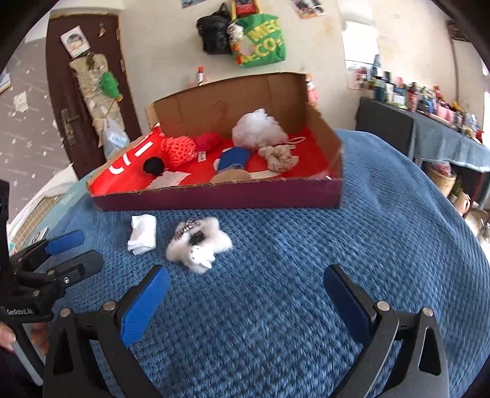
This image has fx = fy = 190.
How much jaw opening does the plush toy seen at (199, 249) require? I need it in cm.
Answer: about 5.5 centimeters
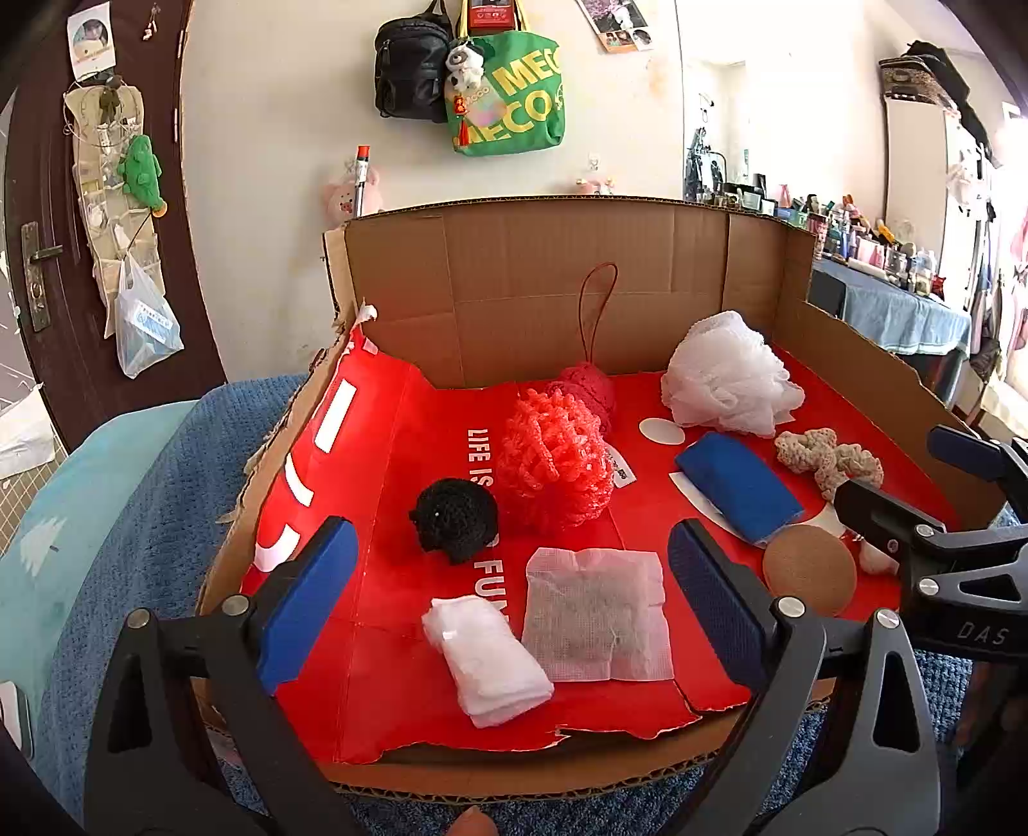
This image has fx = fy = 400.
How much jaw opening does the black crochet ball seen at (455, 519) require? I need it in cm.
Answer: about 3.7 centimeters
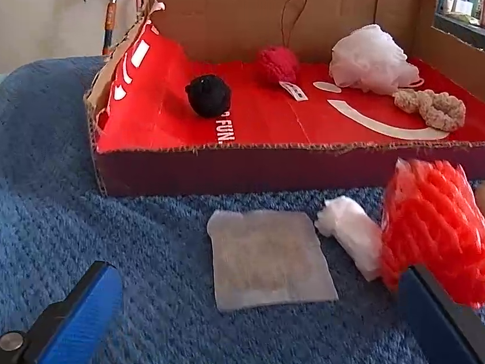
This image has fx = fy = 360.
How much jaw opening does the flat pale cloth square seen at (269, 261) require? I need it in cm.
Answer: about 5.7 centimeters
